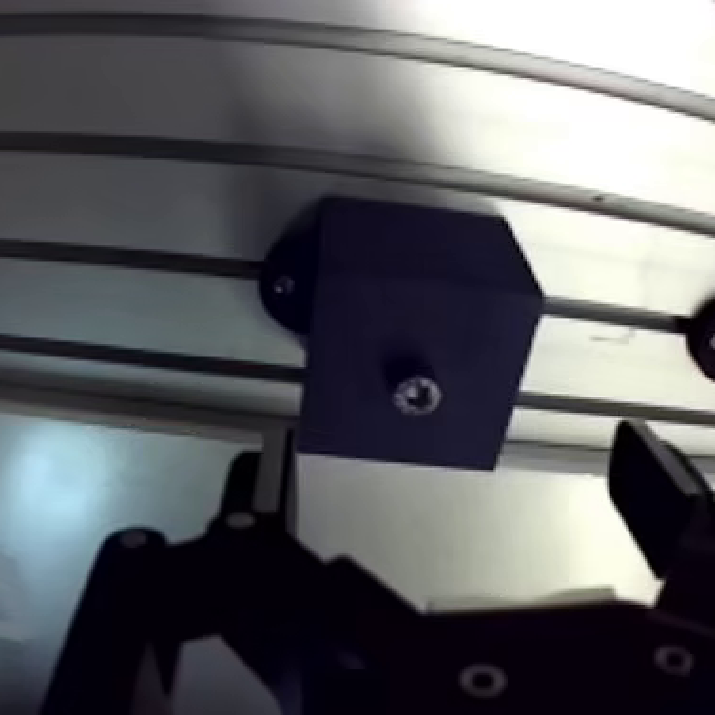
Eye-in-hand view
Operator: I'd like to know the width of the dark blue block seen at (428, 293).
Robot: It's about 7.3 centimeters across.
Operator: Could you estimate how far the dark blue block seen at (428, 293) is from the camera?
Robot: Its depth is about 22.9 centimeters.
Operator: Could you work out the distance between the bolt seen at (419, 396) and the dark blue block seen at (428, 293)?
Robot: Looks like 3.7 centimeters.
